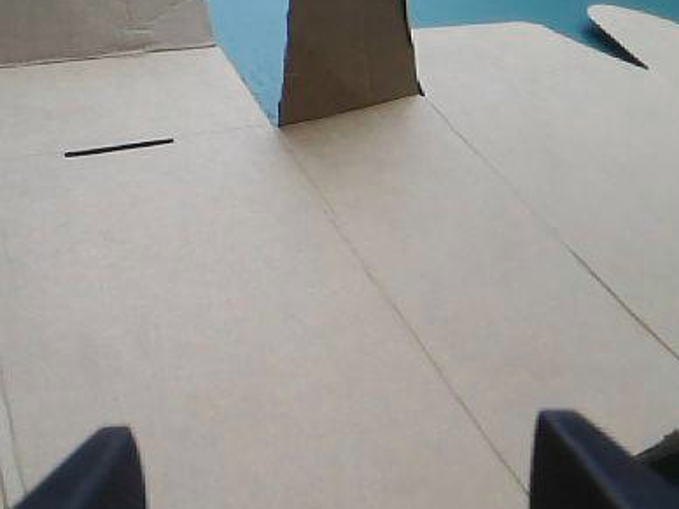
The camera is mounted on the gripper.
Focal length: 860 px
Say whether point (179, 483) sits closer to the lens than point (335, 320) does.
=> Yes.
Point (405, 186) and point (298, 436): which of them is farther from the lens?
=> Point (405, 186).
Point (296, 478) vs point (245, 112): is the first one nearer the camera?
=> Yes.
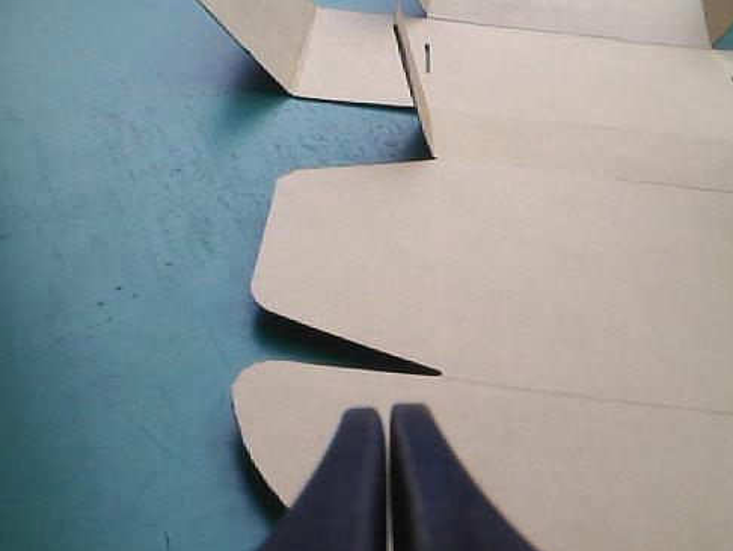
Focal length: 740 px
Say whether point (451, 408) sits closer to the lens than point (655, 207) does.
=> Yes.
Point (528, 411) and point (545, 234): which of them is farther from the lens?
=> Point (545, 234).
Point (338, 121) vs point (2, 429): is the first one nearer the camera?
=> No.
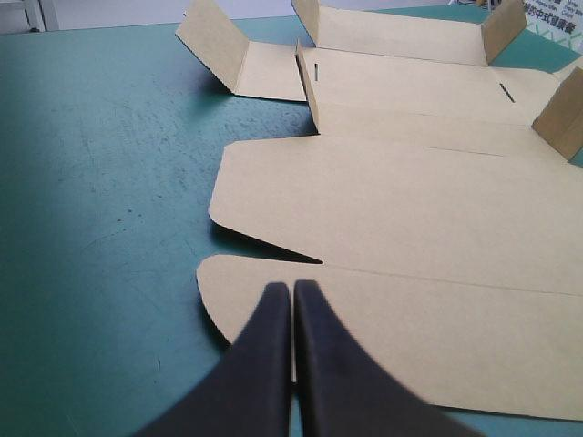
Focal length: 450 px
Say whether point (443, 171) sits closer to the lens than point (222, 252) does.
=> No.
Point (146, 135) and point (410, 39): which of them is farther from the lens?
=> Point (410, 39).
Point (415, 401) vs point (181, 314): is the first one nearer the camera?
=> Yes.
